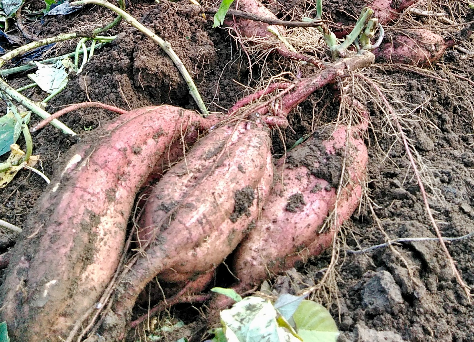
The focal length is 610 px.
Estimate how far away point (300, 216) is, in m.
0.518
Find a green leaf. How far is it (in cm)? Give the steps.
Position in the image: (49, 76)
Endpoints: (28, 76), (67, 76)
Size in pixels = 67 - 28 = 39 px
Physical size ≈ 4.2 cm
Distance = focal length * physical size / size in pixels = 610 * 4.2 / 39 = 65.7 cm
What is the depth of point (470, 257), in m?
0.499
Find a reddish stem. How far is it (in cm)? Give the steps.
Position in the image: (74, 108)
Endpoints: (30, 129), (127, 110)
Size in pixels = sqrt((127 - 30)^2 + (129 - 110)^2) = 99 px
Physical size ≈ 8.5 cm
Distance = focal length * physical size / size in pixels = 610 * 8.5 / 99 = 52.4 cm
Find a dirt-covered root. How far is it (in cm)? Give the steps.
Position in the image: (198, 213)
Endpoints: (103, 332), (262, 127)
Size in pixels = sqrt((262 - 103)^2 + (332 - 127)^2) = 259 px
Physical size ≈ 20.6 cm
Distance = focal length * physical size / size in pixels = 610 * 20.6 / 259 = 48.5 cm
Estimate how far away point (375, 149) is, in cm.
60.5
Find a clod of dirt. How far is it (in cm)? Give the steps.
Position in the image: (319, 158)
Endpoints: (305, 144), (340, 179)
Size in pixels = sqrt((340 - 305)^2 + (179 - 144)^2) = 49 px
Physical size ≈ 4.3 cm
Distance = focal length * physical size / size in pixels = 610 * 4.3 / 49 = 53.5 cm
